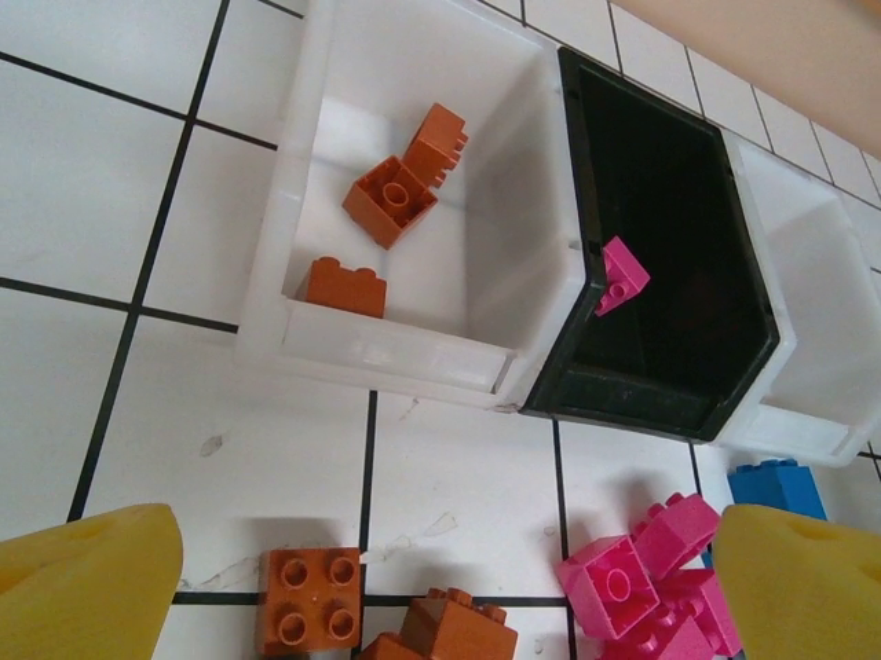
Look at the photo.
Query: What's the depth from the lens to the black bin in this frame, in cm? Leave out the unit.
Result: 31.1
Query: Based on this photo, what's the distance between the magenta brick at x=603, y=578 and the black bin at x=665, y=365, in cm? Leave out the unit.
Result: 13.1
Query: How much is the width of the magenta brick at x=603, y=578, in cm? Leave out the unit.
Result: 3.7
